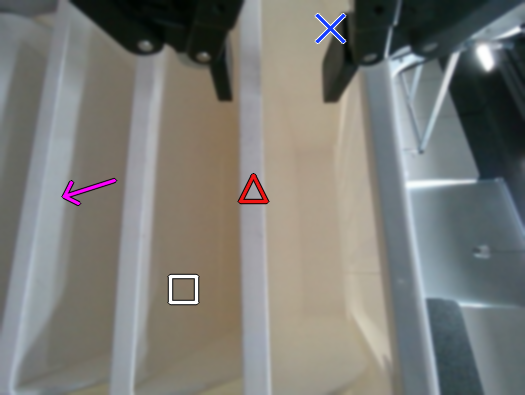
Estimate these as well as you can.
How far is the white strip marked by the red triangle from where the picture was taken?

14.3 cm.

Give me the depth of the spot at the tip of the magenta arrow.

20.6 cm.

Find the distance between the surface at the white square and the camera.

22.7 cm.

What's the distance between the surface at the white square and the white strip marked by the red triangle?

12.1 cm.

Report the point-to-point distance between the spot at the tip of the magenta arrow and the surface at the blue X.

24.9 cm.

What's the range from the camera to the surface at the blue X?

27.7 cm.

